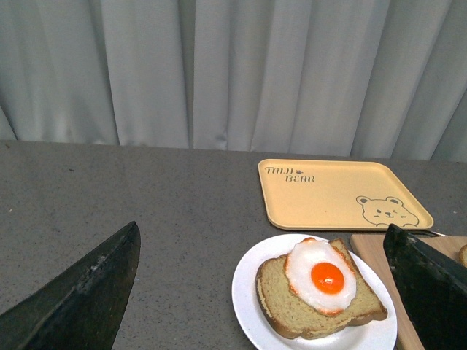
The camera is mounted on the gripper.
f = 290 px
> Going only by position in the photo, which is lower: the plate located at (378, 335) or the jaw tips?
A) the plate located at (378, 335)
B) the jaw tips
A
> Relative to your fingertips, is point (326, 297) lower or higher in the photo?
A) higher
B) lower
B
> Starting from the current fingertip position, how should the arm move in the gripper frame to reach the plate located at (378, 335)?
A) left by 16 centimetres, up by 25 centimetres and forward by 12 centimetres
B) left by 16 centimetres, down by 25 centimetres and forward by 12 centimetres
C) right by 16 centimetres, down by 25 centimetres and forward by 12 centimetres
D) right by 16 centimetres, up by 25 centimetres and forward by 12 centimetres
C
